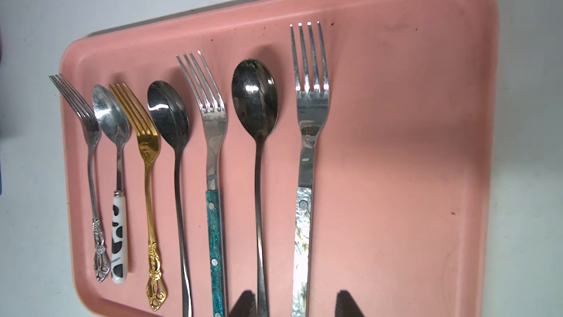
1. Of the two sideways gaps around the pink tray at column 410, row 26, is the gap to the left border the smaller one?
no
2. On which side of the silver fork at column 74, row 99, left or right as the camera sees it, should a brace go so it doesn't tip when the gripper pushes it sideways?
left
